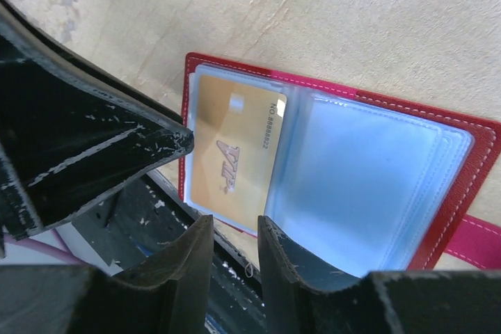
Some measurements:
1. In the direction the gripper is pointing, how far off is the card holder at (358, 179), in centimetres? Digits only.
1.2
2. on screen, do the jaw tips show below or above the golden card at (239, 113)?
below
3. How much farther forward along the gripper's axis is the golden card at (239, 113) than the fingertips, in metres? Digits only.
0.056
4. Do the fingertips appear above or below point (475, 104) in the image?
below
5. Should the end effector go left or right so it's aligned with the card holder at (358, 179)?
right
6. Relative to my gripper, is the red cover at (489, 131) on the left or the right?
right
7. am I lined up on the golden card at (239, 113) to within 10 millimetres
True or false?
false
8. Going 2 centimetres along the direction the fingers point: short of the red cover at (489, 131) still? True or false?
false
